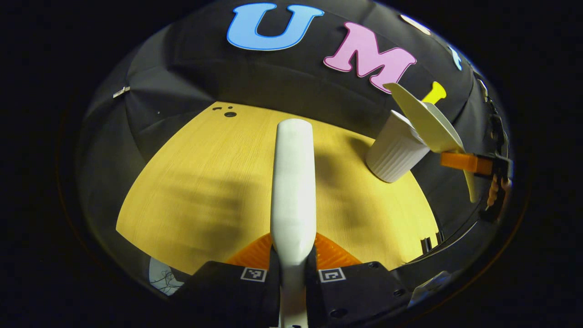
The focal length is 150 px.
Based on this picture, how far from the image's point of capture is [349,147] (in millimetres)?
573

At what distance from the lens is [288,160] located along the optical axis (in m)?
0.12

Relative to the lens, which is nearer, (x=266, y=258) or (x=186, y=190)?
(x=266, y=258)

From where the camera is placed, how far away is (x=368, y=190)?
1.359ft

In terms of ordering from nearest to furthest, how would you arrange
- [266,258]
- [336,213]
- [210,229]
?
1. [266,258]
2. [210,229]
3. [336,213]

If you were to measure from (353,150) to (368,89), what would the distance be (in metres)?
0.31

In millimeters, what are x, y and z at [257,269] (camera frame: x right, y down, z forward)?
(-21, 72, 67)

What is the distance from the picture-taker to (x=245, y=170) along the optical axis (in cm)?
35.8

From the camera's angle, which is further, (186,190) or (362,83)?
(362,83)

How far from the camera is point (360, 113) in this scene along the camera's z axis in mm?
590

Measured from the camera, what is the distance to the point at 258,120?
0.55 m

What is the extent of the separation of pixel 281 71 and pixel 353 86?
29.5cm

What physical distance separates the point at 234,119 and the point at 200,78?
1.045ft

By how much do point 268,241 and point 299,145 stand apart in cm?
10.3

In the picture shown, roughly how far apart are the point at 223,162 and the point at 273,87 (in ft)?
1.37

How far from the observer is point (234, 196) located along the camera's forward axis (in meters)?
0.30

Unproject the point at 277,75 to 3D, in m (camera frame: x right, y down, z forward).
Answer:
(-0.058, -0.406, 0.472)

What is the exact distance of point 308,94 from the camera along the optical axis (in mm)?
543

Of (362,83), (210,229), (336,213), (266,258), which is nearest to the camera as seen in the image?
(266,258)

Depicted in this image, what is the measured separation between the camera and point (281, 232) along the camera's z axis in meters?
0.10

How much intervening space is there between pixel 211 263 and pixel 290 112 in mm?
685

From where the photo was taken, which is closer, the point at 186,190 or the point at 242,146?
the point at 186,190

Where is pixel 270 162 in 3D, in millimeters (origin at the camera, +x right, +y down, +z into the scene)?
(-59, -11, 400)
